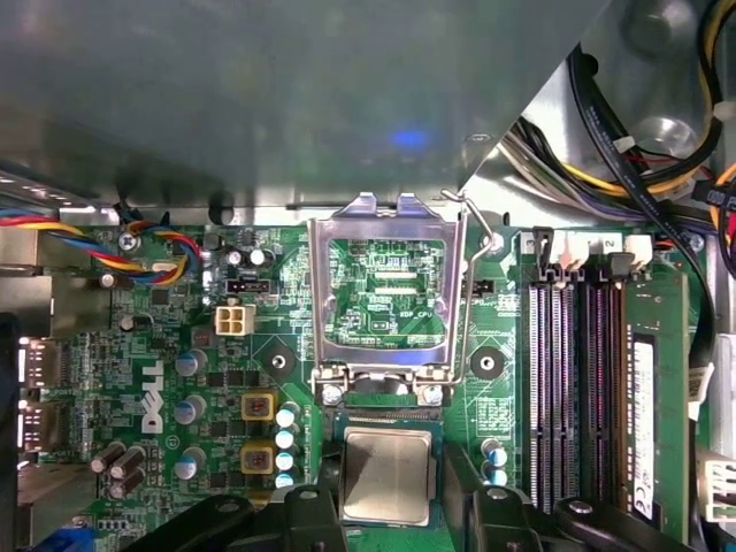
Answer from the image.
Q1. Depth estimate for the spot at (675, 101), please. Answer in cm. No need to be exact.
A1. 18 centimeters

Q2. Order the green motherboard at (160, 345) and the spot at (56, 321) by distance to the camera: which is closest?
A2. The spot at (56, 321)

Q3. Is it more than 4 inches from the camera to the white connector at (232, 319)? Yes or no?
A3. Yes

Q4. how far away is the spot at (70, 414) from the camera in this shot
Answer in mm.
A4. 165 millimeters

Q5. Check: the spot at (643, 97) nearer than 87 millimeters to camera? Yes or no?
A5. No

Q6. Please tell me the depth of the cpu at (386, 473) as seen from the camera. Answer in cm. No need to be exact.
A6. 16 centimeters

